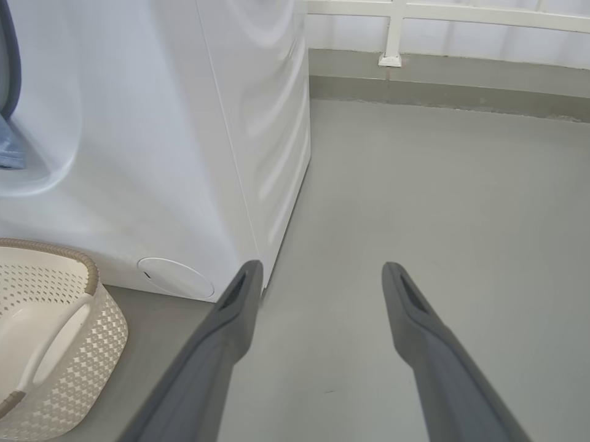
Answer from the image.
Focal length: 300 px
How far into the scene is the white railing at (x=472, y=19), counting from the camera? No need to be exact. Tell me briefly.
=> 74 cm, roughly.
How far does the camera sit from the spot at (x=109, y=331)? No need to be exact. Tell me briefly.
=> Around 39 cm.
What depth does the camera see the spot at (x=254, y=413) at? No need to be exact. Tell me briefly.
=> About 36 cm.
The spot at (x=531, y=310) or the spot at (x=551, y=204): which one is nearer the camera? Tell me briefly.
=> Going with the spot at (x=531, y=310).
